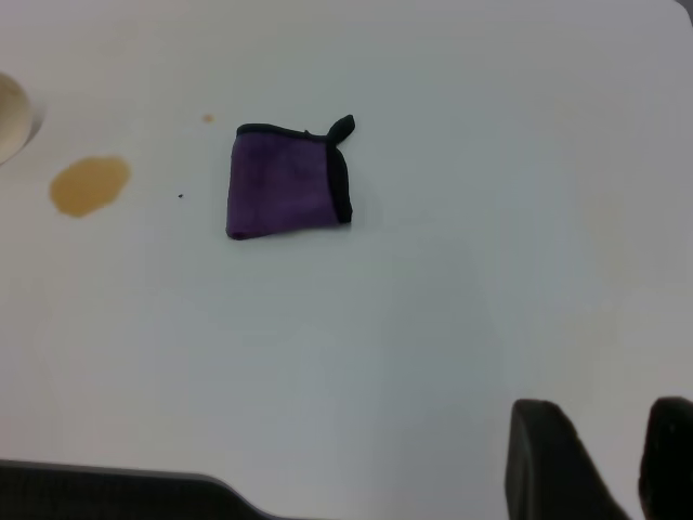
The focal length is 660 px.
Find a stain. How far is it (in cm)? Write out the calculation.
Pixel: (90, 184)
Opposite edges: (53, 203), (128, 165)
Apparent span = sqrt((128 - 53)**2 + (203 - 165)**2) = 84 px
Actual span ~ 7.2 cm
Distance = focal length * actual span / apparent span = 660 * 7.2 / 84 = 56.6 cm
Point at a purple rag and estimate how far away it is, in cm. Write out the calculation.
Pixel: (289, 178)
Opposite edges: (230, 183), (346, 173)
Apparent span = sqrt((346 - 230)**2 + (183 - 173)**2) = 116 px
Actual span ~ 10.3 cm
Distance = focal length * actual span / apparent span = 660 * 10.3 / 116 = 58.6 cm
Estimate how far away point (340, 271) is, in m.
0.545
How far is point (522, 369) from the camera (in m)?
0.499
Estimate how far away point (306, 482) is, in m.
0.458
